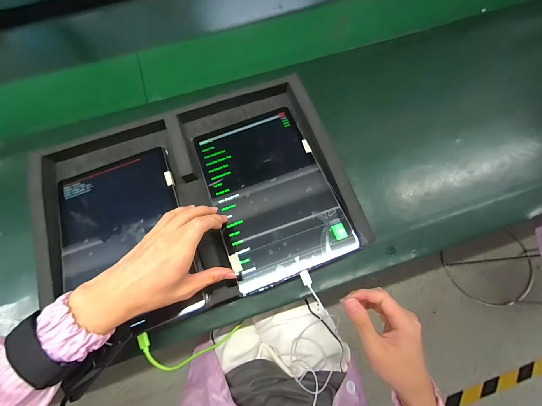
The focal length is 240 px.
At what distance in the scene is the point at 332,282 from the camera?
13.71 inches

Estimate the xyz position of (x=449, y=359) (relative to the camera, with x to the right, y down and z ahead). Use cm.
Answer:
(71.2, 62.2, 96.4)

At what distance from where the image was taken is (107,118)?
0.415 meters

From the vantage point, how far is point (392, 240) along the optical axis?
1.184 feet

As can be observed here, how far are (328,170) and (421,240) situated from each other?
0.571 ft

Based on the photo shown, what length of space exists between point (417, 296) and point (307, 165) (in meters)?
0.965

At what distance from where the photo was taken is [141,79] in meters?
0.450

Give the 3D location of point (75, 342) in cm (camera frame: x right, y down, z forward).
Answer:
(-16.8, 12.0, 20.8)

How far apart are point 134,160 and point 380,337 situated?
40.9 centimetres

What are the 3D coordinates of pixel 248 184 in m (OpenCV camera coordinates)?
(-0.033, -0.028, 0.357)

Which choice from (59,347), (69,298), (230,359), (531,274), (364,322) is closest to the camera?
(59,347)

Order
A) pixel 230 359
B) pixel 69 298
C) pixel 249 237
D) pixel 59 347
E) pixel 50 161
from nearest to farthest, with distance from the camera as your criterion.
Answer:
pixel 59 347
pixel 69 298
pixel 249 237
pixel 50 161
pixel 230 359

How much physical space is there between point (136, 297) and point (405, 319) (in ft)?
0.892

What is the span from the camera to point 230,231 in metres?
0.331

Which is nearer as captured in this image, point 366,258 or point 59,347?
point 59,347

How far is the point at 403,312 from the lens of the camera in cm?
25.9

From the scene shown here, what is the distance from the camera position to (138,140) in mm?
394

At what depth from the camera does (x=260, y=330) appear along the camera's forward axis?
0.460 m

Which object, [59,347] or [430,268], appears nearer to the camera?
[59,347]

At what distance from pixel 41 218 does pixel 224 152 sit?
267 millimetres

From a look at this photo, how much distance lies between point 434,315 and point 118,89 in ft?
4.150

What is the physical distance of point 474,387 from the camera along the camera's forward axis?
92.7 centimetres

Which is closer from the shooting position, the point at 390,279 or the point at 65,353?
the point at 65,353
